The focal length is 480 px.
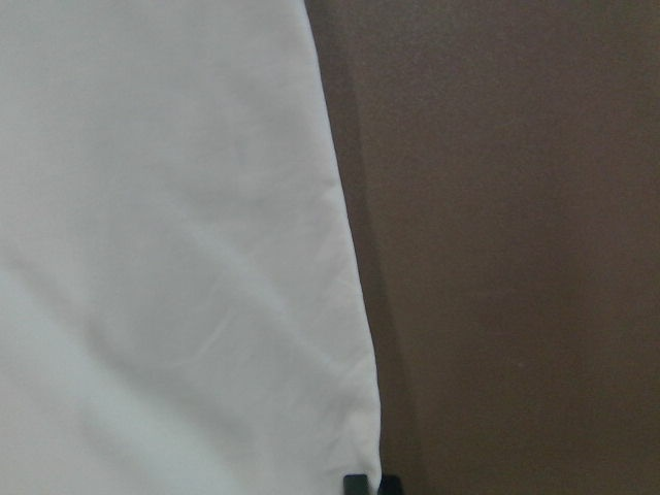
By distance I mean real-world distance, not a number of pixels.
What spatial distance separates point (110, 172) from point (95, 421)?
8.4cm

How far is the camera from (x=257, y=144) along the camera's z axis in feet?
0.533

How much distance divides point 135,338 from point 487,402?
11.7cm

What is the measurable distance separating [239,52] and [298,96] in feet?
0.086

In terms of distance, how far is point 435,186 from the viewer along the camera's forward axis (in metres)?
0.159

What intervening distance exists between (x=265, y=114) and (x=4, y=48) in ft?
0.311

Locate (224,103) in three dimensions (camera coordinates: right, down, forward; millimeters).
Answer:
(-37, -49, 164)

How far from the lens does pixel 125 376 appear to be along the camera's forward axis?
6.26 inches

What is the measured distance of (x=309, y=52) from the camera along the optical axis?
16.4cm

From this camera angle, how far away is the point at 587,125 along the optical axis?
15.9 cm

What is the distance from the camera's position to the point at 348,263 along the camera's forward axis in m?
0.159

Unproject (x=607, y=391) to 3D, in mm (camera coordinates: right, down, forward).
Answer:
(89, 47, 153)

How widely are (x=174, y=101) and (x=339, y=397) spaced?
0.115 meters

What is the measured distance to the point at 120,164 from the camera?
0.539 ft

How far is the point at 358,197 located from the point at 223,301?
2.24 inches

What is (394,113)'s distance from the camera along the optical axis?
16.2 centimetres

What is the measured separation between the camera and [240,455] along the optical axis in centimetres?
16.0

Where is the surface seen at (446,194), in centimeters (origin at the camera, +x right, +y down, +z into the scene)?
(3.8, -1.7, 15.9)
